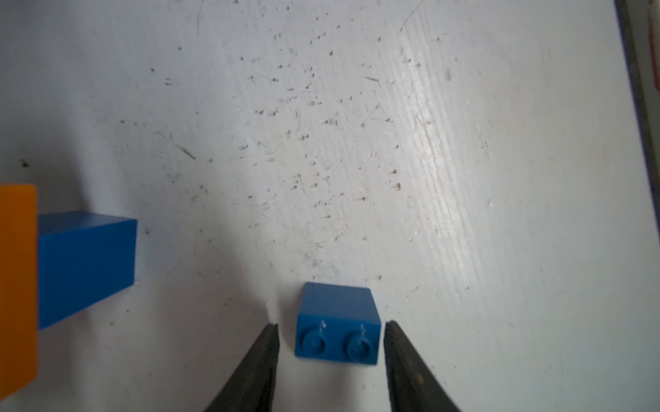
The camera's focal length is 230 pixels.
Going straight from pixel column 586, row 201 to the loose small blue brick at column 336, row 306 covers 0.125 m.
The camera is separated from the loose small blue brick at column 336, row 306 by 0.094 m.
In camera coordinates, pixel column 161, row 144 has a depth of 0.113 m.
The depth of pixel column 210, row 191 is 0.113 m.
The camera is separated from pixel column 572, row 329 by 0.112 m.
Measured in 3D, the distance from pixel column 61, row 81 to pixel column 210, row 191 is 0.087 m.
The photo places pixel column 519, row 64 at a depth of 0.105 m.
